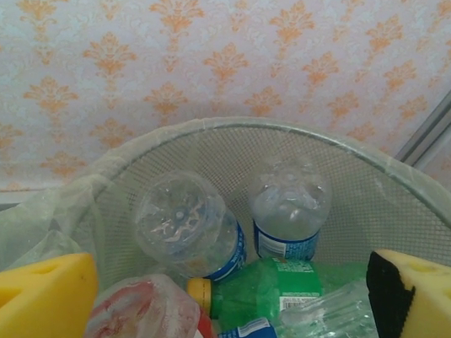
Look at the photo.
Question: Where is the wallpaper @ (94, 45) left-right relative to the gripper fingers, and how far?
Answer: Looks like 15.3 centimeters to the left.

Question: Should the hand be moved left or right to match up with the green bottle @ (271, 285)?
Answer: My answer: right.

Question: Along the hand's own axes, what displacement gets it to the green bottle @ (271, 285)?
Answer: Move 2.9 centimeters to the right, 11.3 centimeters down and 9.4 centimeters forward.

